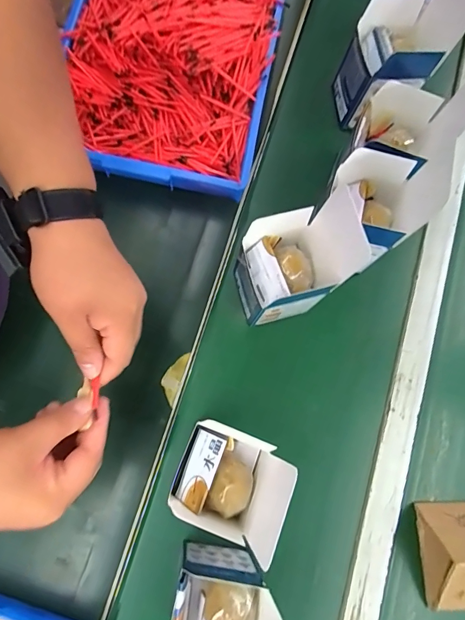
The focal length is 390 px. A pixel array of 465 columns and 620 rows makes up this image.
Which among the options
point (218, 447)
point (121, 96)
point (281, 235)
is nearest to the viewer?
point (218, 447)

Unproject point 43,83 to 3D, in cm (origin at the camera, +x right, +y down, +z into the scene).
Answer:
(-14.1, -16.7, 29.0)

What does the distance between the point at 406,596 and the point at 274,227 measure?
0.46 metres

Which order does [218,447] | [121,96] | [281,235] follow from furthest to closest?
1. [121,96]
2. [281,235]
3. [218,447]

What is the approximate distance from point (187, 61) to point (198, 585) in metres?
0.62

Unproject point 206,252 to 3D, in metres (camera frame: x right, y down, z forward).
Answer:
(-0.039, -0.078, 0.545)

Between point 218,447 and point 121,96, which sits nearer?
point 218,447

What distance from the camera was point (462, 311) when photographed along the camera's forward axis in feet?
1.89

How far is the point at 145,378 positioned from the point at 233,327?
0.15 m

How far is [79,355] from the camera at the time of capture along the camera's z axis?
0.31 metres

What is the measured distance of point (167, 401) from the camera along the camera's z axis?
18.72 inches

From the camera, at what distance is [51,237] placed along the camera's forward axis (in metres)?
0.28

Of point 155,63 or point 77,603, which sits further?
point 155,63

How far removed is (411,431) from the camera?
1.664 feet

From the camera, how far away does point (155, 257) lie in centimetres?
51.3

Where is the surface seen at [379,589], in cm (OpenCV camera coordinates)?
(16.7, 32.5, 44.6)

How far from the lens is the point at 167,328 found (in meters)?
0.50

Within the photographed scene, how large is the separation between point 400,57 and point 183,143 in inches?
11.14

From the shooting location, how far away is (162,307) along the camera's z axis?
0.50 meters

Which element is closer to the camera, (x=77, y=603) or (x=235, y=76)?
(x=77, y=603)

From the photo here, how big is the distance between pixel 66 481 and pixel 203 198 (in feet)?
1.40

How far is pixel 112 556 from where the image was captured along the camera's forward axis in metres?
0.42

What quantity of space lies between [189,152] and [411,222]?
0.29 meters
